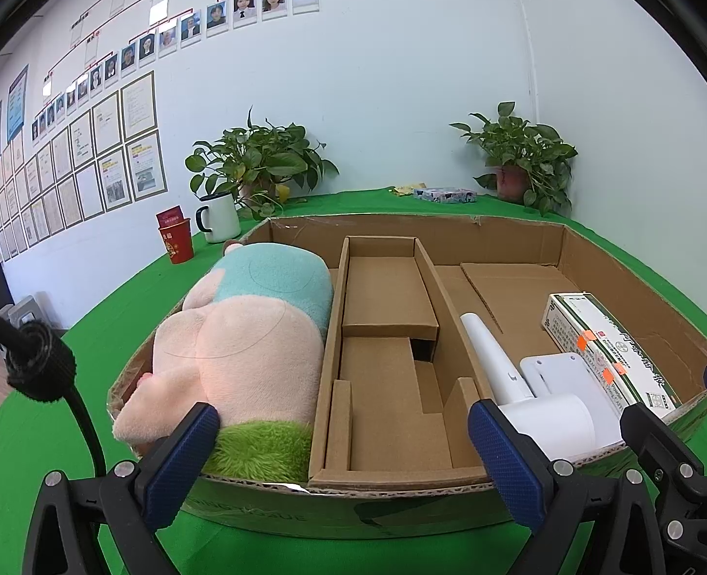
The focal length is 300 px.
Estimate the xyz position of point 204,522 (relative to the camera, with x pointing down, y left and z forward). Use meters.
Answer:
(0.146, 0.094, 0.128)

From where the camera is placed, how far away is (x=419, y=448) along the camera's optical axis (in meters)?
0.148

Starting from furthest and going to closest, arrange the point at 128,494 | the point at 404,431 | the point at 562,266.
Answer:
the point at 562,266 → the point at 404,431 → the point at 128,494

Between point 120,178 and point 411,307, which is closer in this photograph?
point 411,307

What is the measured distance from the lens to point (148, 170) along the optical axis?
1079 mm

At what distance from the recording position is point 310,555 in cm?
11.6

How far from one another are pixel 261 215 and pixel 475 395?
2.713 ft

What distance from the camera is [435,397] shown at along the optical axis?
8.40 inches

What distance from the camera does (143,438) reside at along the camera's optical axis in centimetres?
9.6

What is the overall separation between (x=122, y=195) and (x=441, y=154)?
1.481 m

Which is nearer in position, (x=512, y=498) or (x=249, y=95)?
(x=512, y=498)

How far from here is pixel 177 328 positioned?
14.1 centimetres

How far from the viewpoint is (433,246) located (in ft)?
1.398

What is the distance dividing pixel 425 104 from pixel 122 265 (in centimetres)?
164.9

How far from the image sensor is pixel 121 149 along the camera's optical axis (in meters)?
1.015

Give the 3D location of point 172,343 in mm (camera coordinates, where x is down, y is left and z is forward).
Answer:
(27, 94, 135)

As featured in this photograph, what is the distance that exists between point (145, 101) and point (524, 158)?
1556 millimetres
